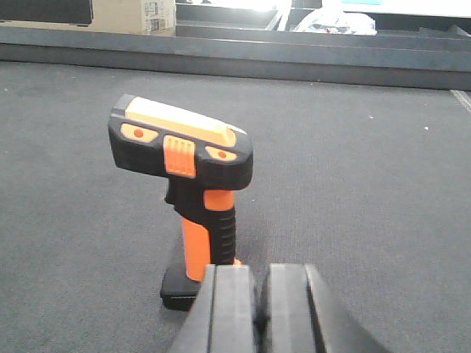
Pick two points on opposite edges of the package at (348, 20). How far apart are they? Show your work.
Actual size ≈ 26.6 cm
Edge pixels: (303, 18), (374, 22)
Size in pixels = √((374 - 303)² + (22 - 18)²) = 71 px
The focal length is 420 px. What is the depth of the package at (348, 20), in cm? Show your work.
Depth = focal length · actual size / size in pixels = 420 · 26.6 / 71 = 157.4 cm
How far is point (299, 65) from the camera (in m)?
0.900
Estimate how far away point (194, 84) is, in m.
0.885
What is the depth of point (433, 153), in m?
0.644
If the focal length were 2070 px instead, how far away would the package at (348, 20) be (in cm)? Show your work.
Depth = focal length · actual size / size in pixels = 2070 · 26.6 / 71 = 775.5 cm
